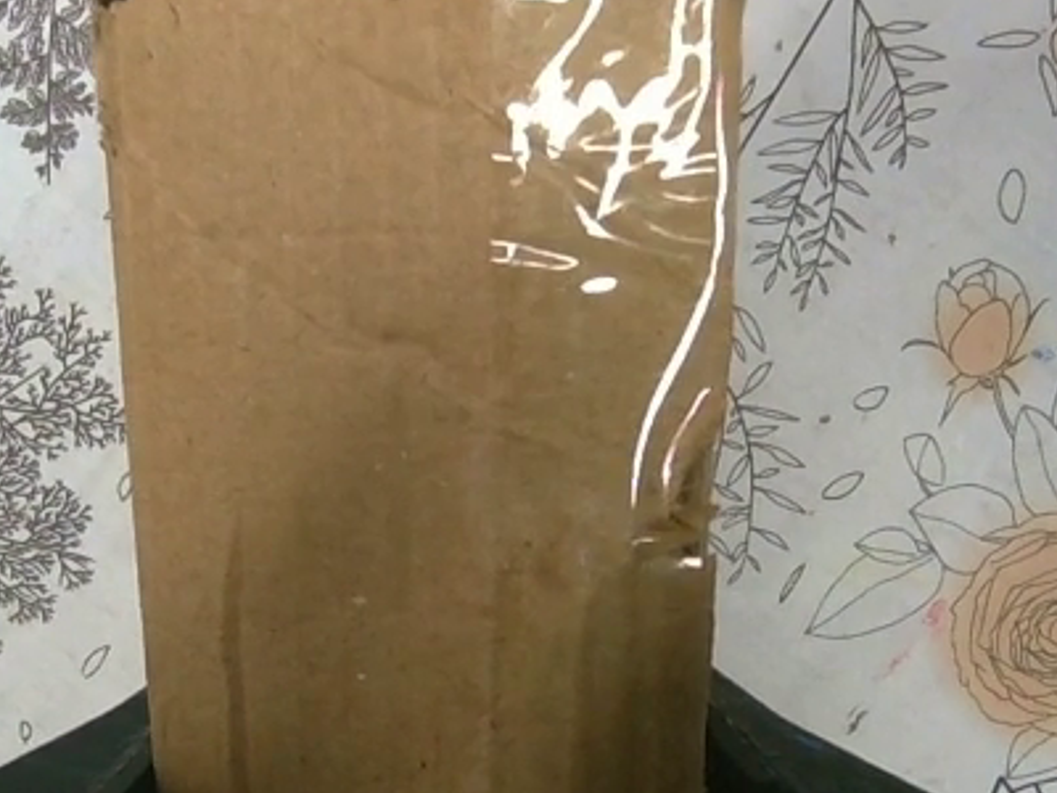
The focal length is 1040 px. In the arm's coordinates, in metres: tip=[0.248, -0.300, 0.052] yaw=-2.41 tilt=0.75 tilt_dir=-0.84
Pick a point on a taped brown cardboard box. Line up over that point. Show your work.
Taped brown cardboard box: at (421, 157)
Going straight down, the gripper lands at: (453, 655)
Gap right in the picture ~ -0.002 m
Gap up in the picture ~ 0.055 m
Picture right, in the arm's axes = (cos(yaw), sin(yaw)) = (cos(-2.41), sin(-2.41)) = (-0.744, -0.668)
Picture up, in the arm's axes = (-sin(yaw), cos(yaw)) = (0.668, -0.744)
Move = gap right * picture right + gap up * picture up = -0.002 * (-0.744, -0.668) + 0.055 * (0.668, -0.744) = (0.038, -0.040) m
Goal = tip + move = (0.248, -0.300) + (0.038, -0.040) = (0.286, -0.340) m
Length of the move = sqrt(0.038**2 + (-0.040)**2) = 0.055 m
Already lined up (within 0.02 m)? 0.055 >= 0.02, so no
